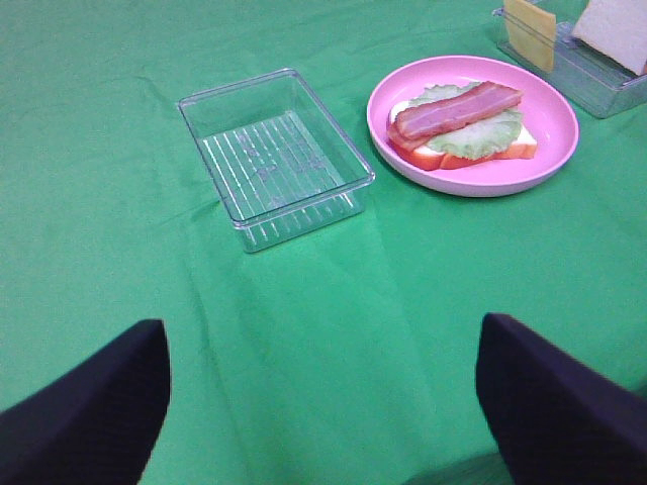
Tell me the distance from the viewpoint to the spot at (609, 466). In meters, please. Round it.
Around 0.07m
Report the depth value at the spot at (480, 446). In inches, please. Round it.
Around 13in
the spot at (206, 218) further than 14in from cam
Yes
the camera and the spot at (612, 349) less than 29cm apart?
No
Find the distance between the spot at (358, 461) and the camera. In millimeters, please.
Around 332mm
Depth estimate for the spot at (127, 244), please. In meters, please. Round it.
Around 0.45m
